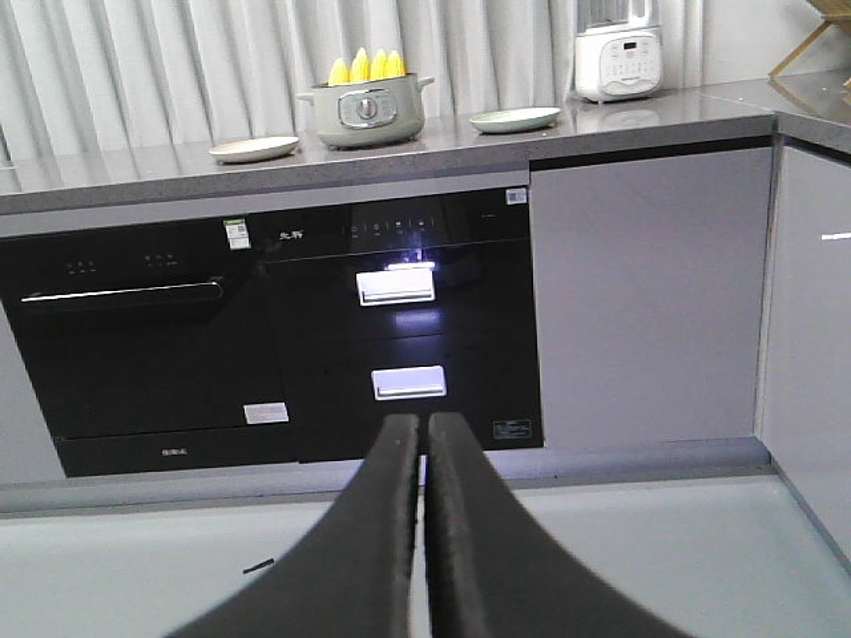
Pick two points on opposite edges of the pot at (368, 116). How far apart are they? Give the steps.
True span ≈ 12.3 cm
Edge pixels: (364, 81), (372, 143)
Span in pixels = √((372 - 364)² + (143 - 81)²) = 63 px
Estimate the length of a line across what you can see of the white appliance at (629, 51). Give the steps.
True span ≈ 20.4 cm
Edge pixels: (576, 51), (661, 51)
Span in pixels = 661 - 576 = 85 px
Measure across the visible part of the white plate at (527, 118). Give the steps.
True span ≈ 17.2 cm
Edge pixels: (474, 125), (557, 115)
Span in pixels = √((557 - 474)² + (125 - 115)²) = 84 px
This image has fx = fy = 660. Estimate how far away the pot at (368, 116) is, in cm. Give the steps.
Depth = focal length × true span / span in pixels = 660 × 12.3 / 63 = 128.9 cm
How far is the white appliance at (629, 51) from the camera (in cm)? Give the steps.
Depth = focal length × true span / span in pixels = 660 × 20.4 / 85 = 158.4 cm
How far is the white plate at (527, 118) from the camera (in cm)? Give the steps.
Depth = focal length × true span / span in pixels = 660 × 17.2 / 84 = 135.1 cm
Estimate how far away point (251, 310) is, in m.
1.445
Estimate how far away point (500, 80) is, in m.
1.841
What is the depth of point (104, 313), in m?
1.464
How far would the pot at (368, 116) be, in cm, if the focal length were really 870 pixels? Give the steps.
Depth = focal length × true span / span in pixels = 870 × 12.3 / 63 = 169.9 cm
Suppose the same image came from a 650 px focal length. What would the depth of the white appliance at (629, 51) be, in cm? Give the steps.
Depth = focal length × true span / span in pixels = 650 × 20.4 / 85 = 156.0 cm
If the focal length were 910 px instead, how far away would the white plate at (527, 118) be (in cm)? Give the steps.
Depth = focal length × true span / span in pixels = 910 × 17.2 / 84 = 186.3 cm
